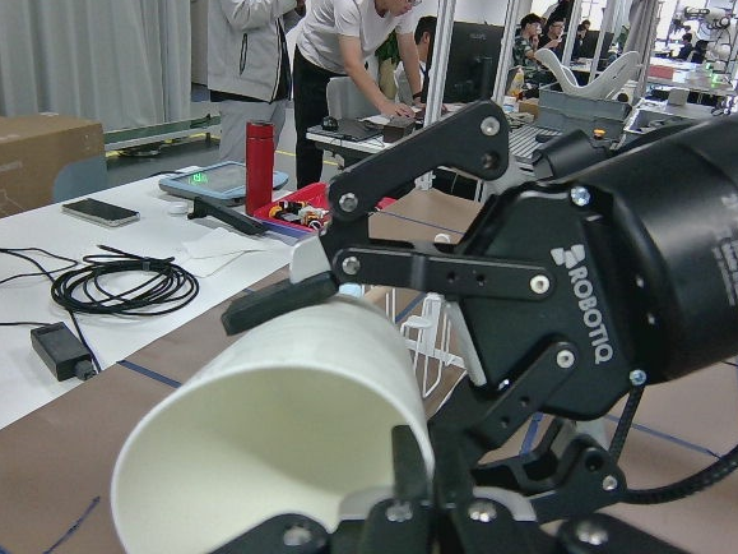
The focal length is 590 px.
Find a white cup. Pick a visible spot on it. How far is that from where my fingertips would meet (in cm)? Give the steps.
Where the fingertips would meet: at (433, 462), depth ~ 16.0 cm
White cup: at (278, 429), depth ~ 20.6 cm
Ahead = object depth - fingertip depth = 20.6 - 16.0 = 4.6 cm
Right of the fingertips ~ -5.1 cm
Down from the fingertips ~ 0.5 cm
Straight-line distance = sqrt(ahead**2 + right**2 + down**2) = sqrt(4.6**2 + (-5.1)**2 + 0.5**2) = 6.9 cm
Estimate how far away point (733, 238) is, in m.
0.17
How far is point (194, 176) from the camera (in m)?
1.55
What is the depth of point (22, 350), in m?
0.85
